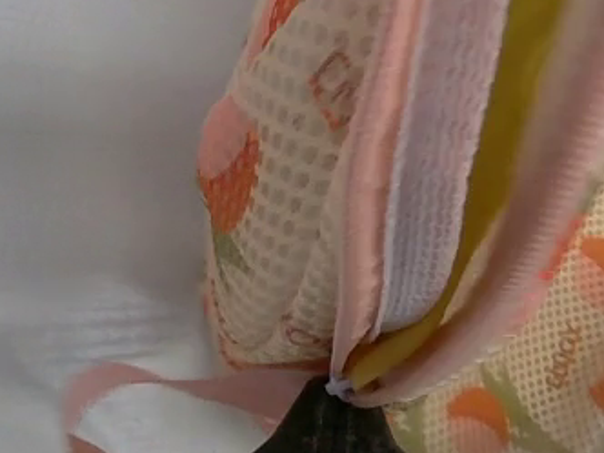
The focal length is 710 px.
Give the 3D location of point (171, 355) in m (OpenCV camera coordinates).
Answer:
(-0.037, 0.037, 0.204)

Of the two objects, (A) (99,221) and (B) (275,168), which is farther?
(A) (99,221)

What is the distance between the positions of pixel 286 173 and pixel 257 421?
11.8cm

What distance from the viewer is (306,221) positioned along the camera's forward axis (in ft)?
0.407

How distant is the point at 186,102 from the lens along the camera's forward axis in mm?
197

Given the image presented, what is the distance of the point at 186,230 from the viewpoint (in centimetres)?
20.1

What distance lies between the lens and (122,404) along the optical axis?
20.0 centimetres

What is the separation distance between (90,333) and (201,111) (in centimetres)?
6.6

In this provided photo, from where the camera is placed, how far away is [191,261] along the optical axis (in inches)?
8.01

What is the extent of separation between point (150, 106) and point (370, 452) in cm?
12.3

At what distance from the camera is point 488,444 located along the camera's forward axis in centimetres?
21.0

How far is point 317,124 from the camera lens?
0.119 metres

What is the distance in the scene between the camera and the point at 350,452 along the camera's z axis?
9.9 centimetres

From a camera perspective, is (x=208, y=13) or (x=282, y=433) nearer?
(x=282, y=433)

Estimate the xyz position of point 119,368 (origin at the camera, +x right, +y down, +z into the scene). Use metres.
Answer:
(-0.050, 0.039, 0.198)

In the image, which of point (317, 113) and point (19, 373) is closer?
point (317, 113)

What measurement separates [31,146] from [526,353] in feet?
0.493
